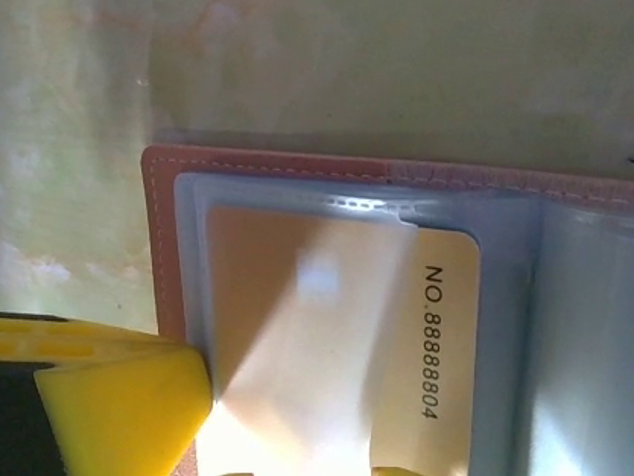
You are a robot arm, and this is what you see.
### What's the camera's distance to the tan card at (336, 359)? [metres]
Roughly 0.108 metres.

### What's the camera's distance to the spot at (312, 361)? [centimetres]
Roughly 11.2 centimetres.

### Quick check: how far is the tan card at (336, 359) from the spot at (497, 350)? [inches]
Roughly 1.2 inches.

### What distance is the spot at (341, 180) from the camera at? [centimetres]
Roughly 10.3 centimetres.

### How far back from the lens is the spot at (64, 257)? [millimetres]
Roughly 162 millimetres.

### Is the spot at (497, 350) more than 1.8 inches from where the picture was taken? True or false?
True.

